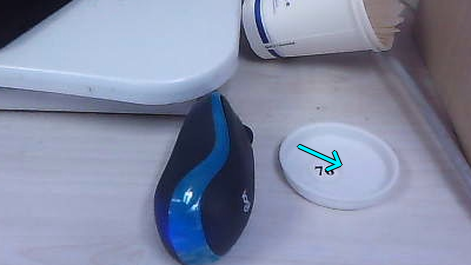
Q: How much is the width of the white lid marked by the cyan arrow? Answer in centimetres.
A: Around 7.1 cm, I'd say.
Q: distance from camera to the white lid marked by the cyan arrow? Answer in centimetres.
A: That's 32.7 cm.
